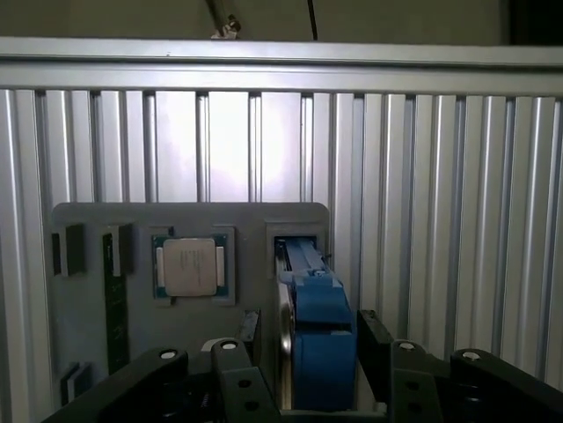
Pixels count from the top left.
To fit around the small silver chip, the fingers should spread 0.037 metres.
